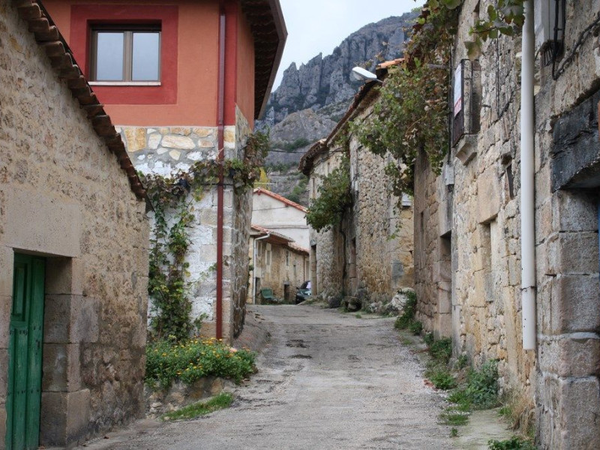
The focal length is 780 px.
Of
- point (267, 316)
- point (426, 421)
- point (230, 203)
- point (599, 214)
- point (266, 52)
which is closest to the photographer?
point (599, 214)

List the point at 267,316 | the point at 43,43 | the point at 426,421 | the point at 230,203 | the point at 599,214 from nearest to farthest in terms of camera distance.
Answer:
the point at 599,214 → the point at 43,43 → the point at 426,421 → the point at 230,203 → the point at 267,316

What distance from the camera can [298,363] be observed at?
10.9 meters

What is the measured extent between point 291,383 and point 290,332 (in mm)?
4454

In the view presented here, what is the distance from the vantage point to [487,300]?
826 centimetres

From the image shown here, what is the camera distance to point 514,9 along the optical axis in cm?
482

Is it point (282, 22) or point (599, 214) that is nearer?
point (599, 214)

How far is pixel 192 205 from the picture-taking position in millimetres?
10797

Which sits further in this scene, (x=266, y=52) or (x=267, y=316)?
(x=267, y=316)

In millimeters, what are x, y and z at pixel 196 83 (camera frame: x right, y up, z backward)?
(-1444, 1966, -10898)

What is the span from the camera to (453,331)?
1012cm

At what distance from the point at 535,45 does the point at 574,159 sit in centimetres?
106

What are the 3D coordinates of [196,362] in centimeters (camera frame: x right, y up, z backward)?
(-122, -162, -922)

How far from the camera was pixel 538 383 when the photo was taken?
17.5ft

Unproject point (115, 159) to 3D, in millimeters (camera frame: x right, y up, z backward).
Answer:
(-1651, 588, -7027)

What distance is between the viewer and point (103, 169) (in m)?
6.74

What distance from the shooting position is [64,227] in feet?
19.4

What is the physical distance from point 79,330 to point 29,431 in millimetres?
842

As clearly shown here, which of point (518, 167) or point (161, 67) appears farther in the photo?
point (161, 67)

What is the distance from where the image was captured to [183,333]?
10547mm

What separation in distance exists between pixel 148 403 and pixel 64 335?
2811 mm

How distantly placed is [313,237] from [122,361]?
70.5 feet

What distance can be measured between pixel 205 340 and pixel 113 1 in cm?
487
